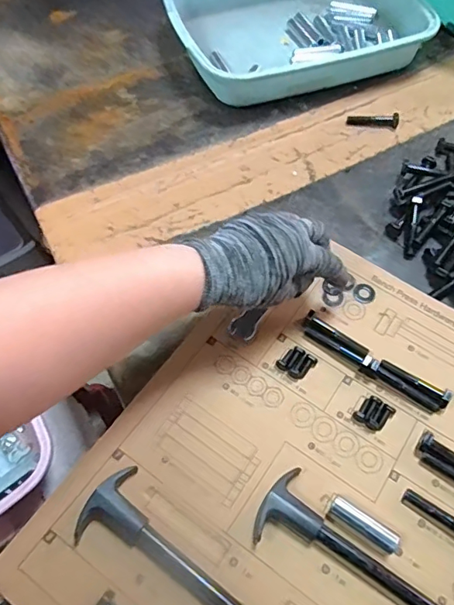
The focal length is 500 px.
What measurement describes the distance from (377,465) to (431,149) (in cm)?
38.0

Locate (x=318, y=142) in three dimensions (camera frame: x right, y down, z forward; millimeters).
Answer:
(108, -189, 583)

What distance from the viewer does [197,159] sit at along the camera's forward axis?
0.573 metres

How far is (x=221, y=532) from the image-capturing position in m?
0.358

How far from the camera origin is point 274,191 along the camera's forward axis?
544 mm

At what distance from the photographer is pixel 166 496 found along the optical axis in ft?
1.217

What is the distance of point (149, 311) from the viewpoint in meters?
0.311

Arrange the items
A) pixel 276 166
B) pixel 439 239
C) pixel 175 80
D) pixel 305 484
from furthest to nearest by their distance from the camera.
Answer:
pixel 175 80 > pixel 276 166 > pixel 439 239 > pixel 305 484

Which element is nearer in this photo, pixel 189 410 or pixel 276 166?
pixel 189 410

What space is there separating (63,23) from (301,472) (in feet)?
2.245

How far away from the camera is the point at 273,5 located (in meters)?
0.720

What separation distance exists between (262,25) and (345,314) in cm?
48.8

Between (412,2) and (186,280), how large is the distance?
610mm

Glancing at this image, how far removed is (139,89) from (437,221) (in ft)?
1.312

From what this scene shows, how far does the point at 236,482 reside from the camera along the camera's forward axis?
1.235 feet

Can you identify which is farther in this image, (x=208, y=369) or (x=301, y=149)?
(x=301, y=149)

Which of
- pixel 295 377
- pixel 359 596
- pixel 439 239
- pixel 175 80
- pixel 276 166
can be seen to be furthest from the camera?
pixel 175 80

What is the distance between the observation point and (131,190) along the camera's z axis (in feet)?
1.780

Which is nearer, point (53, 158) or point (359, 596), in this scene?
point (359, 596)

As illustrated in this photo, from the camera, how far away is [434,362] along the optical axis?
1.394 feet

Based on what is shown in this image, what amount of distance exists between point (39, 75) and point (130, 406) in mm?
490

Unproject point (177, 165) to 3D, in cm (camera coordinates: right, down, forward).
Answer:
(-5.5, -15.4, 56.4)

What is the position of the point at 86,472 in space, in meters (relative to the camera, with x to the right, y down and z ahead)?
(-0.103, 0.124, 0.377)
